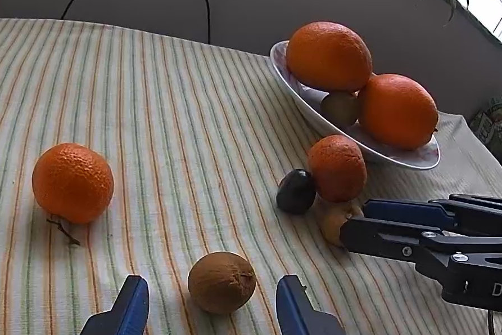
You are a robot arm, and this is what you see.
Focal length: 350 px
Hauling the stemmed mandarin @ (72, 183) over to the small green-brown fruit @ (339, 107), which side of the stemmed mandarin @ (72, 183) is the trailing side, left or right? left
Would sliding the small green-brown fruit @ (339, 107) rightward in the image start closing the horizontal gap to the loose brown fruit @ (221, 283)? no
If you scatter-plot the objects' pixel coordinates on matplotlib's default y-up axes without inverting them, which of the loose brown fruit @ (221, 283) or the small green-brown fruit @ (339, 107) is plotted lower? the small green-brown fruit
Put a dot at the midpoint of the stemmed mandarin @ (72, 183) and the dark plum-like fruit @ (296, 190): is the stemmed mandarin @ (72, 183) to the dot's right or left? left
